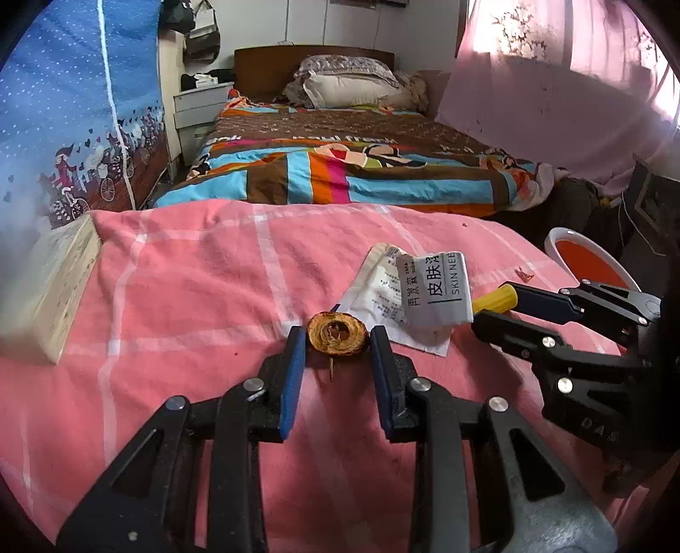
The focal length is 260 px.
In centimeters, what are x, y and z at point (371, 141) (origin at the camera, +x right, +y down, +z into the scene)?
(13.1, -46.9, 86.0)

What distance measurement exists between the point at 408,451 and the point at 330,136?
990mm

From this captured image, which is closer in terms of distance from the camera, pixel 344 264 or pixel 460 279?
pixel 460 279

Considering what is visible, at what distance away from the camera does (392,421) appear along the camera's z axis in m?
0.066

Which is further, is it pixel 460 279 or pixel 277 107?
pixel 277 107

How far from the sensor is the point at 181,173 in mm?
1567

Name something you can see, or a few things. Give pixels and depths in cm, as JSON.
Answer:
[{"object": "brown fruit slice", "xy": [337, 333], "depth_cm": 11.8}]

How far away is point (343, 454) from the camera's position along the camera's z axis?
84mm

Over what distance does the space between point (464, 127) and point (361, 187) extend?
129.2 cm

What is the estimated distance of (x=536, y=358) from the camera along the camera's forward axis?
0.088m

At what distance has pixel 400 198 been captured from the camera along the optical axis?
1.677ft

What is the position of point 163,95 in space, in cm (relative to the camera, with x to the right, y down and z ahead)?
(-109.7, -112.6, 111.5)

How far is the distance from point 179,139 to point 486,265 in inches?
81.23

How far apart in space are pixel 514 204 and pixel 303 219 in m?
0.662

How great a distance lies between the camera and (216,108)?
1457 mm

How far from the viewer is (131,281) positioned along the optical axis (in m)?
0.133

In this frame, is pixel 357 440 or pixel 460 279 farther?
pixel 460 279

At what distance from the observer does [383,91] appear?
155.2cm
